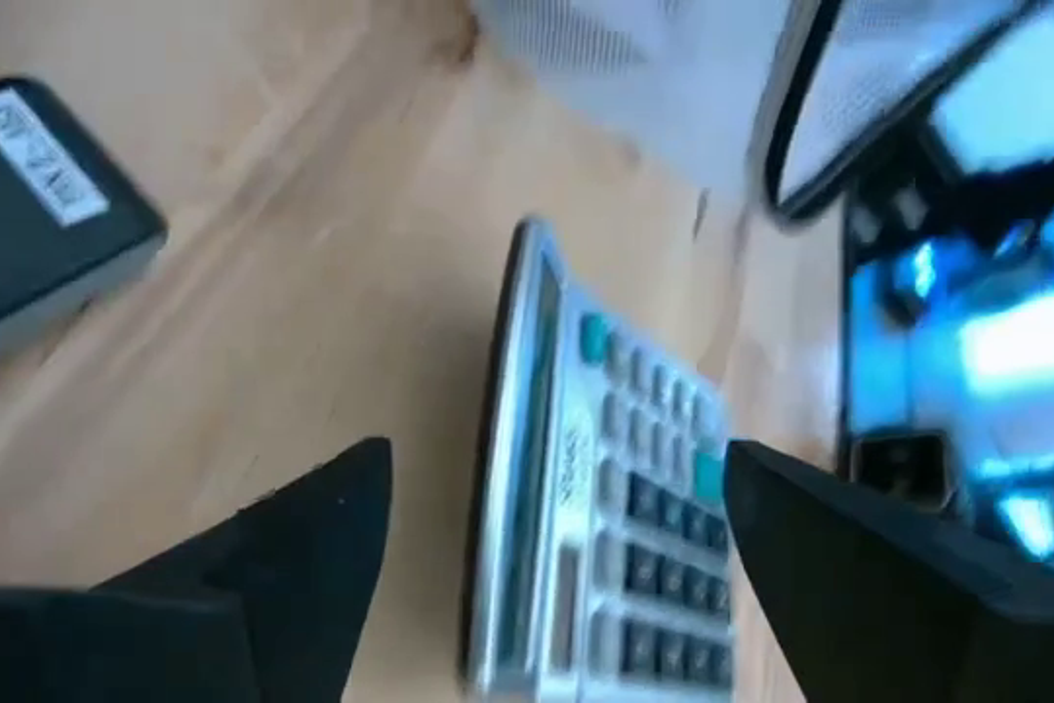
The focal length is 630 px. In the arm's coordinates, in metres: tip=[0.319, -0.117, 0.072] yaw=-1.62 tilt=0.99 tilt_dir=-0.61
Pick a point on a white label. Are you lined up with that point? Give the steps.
White label: pixel (63, 188)
Where the gripper would land if lowered straight down: (344, 527)
Offset right in the image ≈ -0.079 m
Offset up in the image ≈ 0.053 m
Image right, in the arm's axes = (cos(yaw), sin(yaw)) = (cos(-1.62), sin(-1.62)) = (-0.049, -0.999)
Image up, in the arm's axes = (-sin(yaw), cos(yaw)) = (0.999, -0.049)
Move = offset right · image right + offset up · image up = -0.079 · (-0.049, -0.999) + 0.053 · (0.999, -0.049) = (0.057, 0.076) m
New position = tip + move = (0.319, -0.117) + (0.057, 0.076) = (0.376, -0.041) m
Length of the move = √(0.057² + 0.076²) = 0.095 m
Lined up (within 0.02 m)? 0.095 ≥ 0.02, so no
